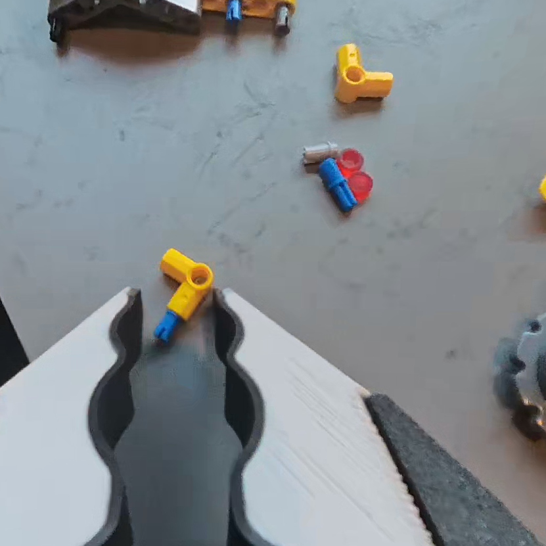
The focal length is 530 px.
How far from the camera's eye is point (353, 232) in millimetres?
168

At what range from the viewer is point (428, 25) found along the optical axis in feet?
0.654

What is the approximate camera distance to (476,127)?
187 mm

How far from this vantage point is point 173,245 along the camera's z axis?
0.159m

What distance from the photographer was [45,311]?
5.72 inches

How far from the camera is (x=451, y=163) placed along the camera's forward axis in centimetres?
18.1

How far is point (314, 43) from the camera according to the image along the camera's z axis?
0.191 metres

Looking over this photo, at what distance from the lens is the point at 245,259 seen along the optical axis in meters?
0.160
